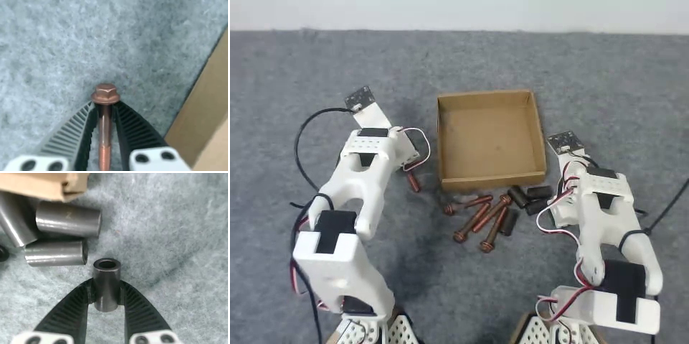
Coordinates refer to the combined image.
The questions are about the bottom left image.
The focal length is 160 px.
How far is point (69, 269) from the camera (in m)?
0.12
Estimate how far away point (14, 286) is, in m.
0.12
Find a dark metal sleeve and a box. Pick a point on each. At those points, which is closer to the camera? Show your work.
Dark metal sleeve: at (107, 280), depth ≈ 10.1 cm
Box: at (43, 187), depth ≈ 5.6 cm
Comparison: 5.6 < 10.1
Closer to the camera: box
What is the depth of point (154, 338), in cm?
7.2
